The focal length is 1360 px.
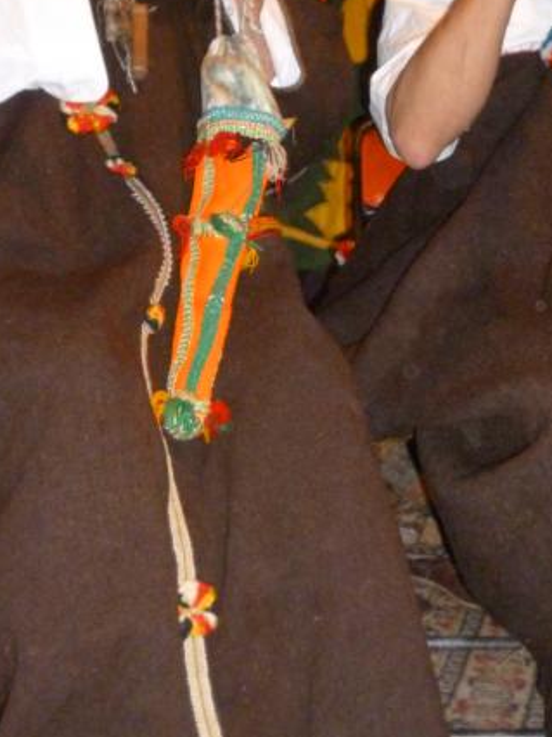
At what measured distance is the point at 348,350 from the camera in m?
1.61

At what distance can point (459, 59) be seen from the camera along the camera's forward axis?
1.56 meters

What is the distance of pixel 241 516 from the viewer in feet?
4.35

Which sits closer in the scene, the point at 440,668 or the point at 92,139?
the point at 92,139

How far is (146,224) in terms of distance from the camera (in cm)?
150

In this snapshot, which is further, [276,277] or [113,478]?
[276,277]

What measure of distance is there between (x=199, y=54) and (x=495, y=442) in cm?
63

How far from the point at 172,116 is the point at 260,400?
1.39ft

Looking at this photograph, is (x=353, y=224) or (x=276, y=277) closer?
(x=276, y=277)

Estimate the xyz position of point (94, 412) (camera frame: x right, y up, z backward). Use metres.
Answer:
(-0.17, -0.04, -1.28)

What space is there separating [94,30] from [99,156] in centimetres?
16

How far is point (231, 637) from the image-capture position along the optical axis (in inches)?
50.8

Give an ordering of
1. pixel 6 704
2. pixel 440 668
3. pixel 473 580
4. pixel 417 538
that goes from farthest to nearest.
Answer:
pixel 417 538 > pixel 440 668 > pixel 473 580 > pixel 6 704

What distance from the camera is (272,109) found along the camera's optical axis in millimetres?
1500

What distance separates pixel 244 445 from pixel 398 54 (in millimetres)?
598

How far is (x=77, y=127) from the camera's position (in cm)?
152

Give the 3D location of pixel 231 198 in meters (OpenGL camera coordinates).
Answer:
(-0.05, 0.18, -1.46)

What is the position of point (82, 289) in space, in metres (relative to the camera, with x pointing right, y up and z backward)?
(-0.20, 0.08, -1.39)

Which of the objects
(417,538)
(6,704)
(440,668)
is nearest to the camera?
(6,704)

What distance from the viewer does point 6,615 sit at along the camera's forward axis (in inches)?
48.2

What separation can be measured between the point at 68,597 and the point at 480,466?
48 cm

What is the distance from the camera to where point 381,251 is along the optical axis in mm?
1812

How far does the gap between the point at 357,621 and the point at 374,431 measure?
12.5 inches
